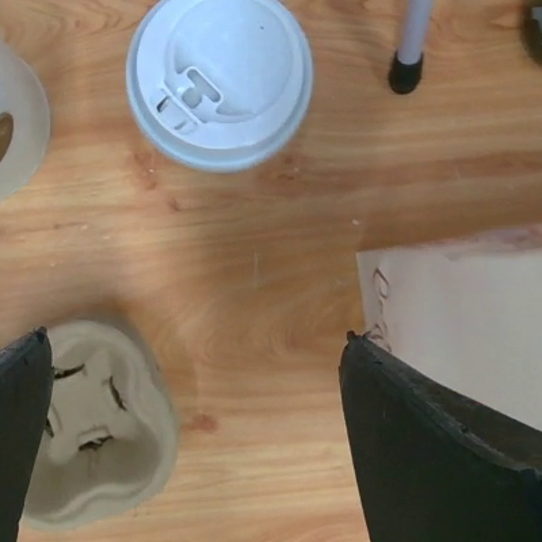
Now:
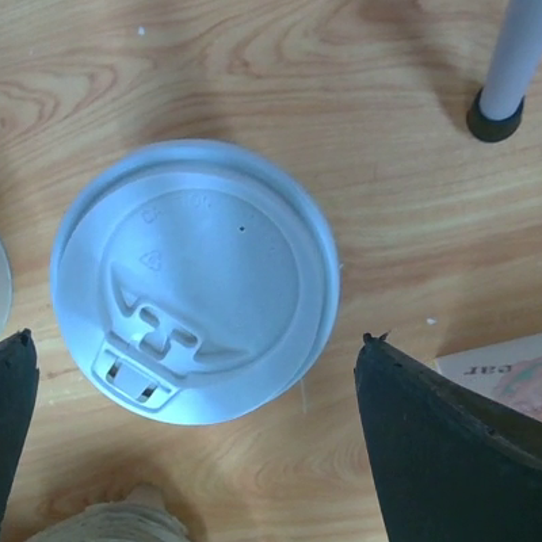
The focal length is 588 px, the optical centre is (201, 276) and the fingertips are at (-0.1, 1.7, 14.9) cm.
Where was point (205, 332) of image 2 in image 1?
[226, 94]
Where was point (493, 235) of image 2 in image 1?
[401, 163]
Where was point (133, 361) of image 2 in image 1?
[176, 99]
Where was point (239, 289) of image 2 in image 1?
[253, 68]
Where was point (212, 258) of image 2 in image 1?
[239, 44]
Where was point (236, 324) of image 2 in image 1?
[247, 90]
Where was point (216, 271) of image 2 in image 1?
[240, 53]
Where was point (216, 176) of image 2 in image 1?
out of view
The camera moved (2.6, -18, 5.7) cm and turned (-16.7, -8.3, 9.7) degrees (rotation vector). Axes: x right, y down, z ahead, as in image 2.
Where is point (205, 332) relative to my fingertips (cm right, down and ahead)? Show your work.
Same point in image 1: (226, 94)
Lens distortion: small
Corrected for the turn = (226, 94) rotated by (16.7, 8.3, -9.7) degrees = (270, -133)
Parallax in y = -133 - 332 = -465 px
Pixels from centre = -133 - 276 = -409 px
Depth = (focal length * move down - pixels from centre * move ahead) / parallax = (588 * (-18) - (-409) * 5.7) / (-465) = (-10584 - (-2331.3)) / (-465) = -8252.7 / (-465) = 17.7 cm
Right of the camera = (x - centre x) * depth / focal length = (205 - 201) * 17.7 / 588 = 0.1 cm
Down from the camera = (y - centre y) * depth / focal length = (332 - 276) * 17.7 / 588 = 1.7 cm
From the fingertips = (right, down, depth) - fingertips = (0.1, 1.7, 17.7) - (-0.1, 1.7, 14.9) = (0.2, 0.0, 2.8) cm
Between the fingers? no
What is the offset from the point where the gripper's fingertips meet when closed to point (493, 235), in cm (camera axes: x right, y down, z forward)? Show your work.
Same point in image 1: (401, 163)
Lens distortion: small
Corrected for the turn = (401, 163) rotated by (16.7, 8.3, -9.7) degrees = (491, -94)
Parallax in y = -94 - 235 = -329 px
Pixels from centre = -94 - 276 = -370 px
Depth = (focal length * move down - pixels from centre * move ahead) / parallax = (588 * (-18) - (-370) * 5.7) / (-329) = (-10584 - (-2109)) / (-329) = -8475 / (-329) = 25.8 cm
Right of the camera = (x - centre x) * depth / focal length = (493 - 201) * 25.8 / 588 = 12.8 cm
Down from the camera = (y - centre y) * depth / focal length = (235 - 276) * 25.8 / 588 = -1.8 cm
From the fingertips = (right, down, depth) - fingertips = (12.8, -1.8, 25.8) - (-0.1, 1.7, 14.9) = (12.9, -3.5, 10.9) cm
Between the fingers? no
